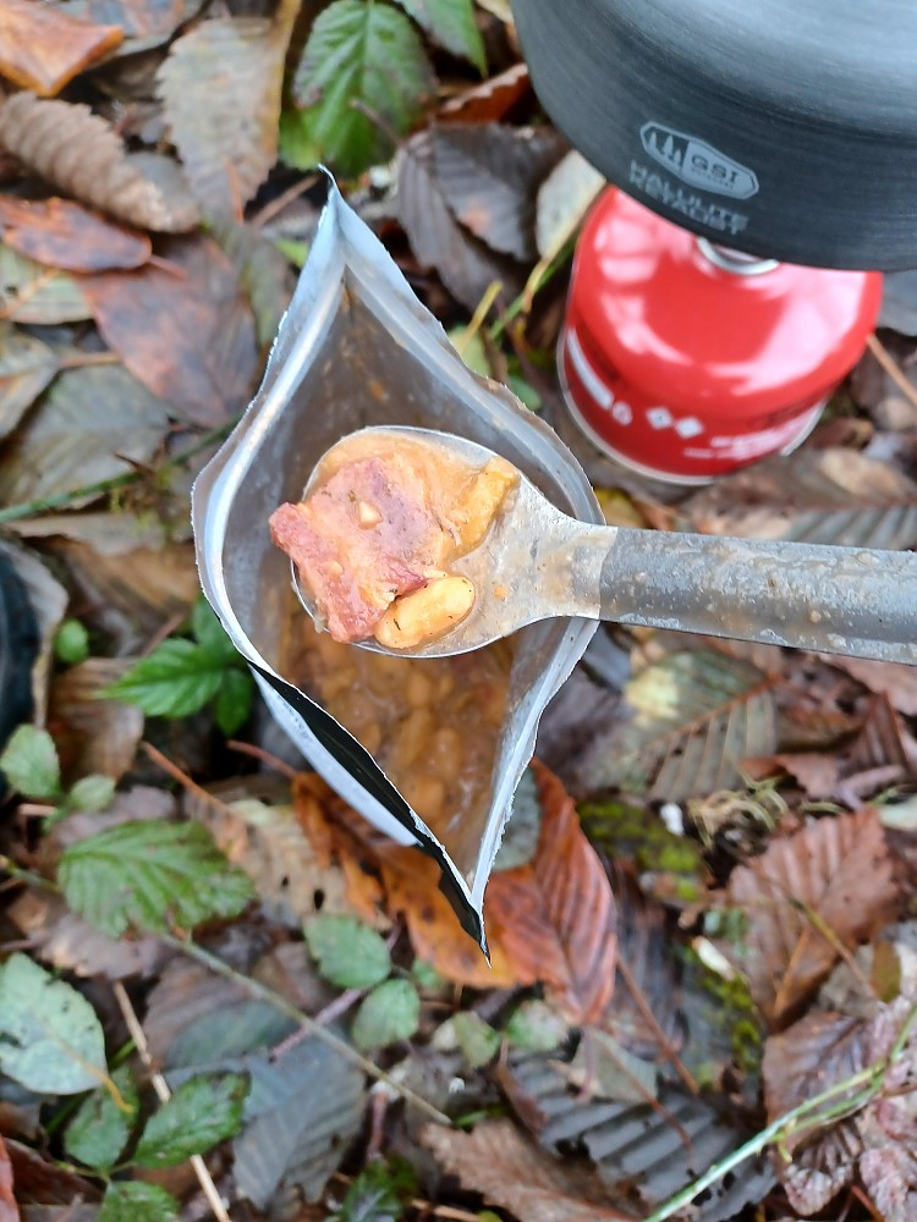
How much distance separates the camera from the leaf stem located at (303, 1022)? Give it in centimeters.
48.6 cm.
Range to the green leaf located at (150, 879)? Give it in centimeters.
47.7 cm.
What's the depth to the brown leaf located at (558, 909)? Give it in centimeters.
49.5 cm.
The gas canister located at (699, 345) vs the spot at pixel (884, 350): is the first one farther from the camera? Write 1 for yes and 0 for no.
0
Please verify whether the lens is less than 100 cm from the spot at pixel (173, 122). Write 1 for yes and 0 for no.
1
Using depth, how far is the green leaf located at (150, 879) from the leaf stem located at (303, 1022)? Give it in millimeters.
70 mm.
